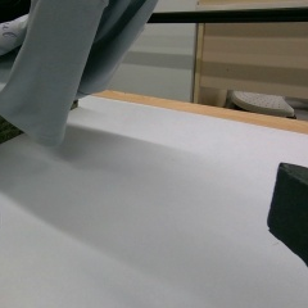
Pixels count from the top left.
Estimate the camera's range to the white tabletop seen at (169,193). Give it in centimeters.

Roughly 28.8 centimeters.

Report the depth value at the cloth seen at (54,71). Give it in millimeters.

Roughly 232 millimeters.

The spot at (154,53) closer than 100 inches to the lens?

Yes.

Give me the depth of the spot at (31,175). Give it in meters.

Roughly 0.308 meters.

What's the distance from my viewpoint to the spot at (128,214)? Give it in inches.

Roughly 10.2 inches.

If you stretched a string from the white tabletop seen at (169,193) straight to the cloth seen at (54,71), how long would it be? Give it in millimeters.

Roughly 161 millimeters.

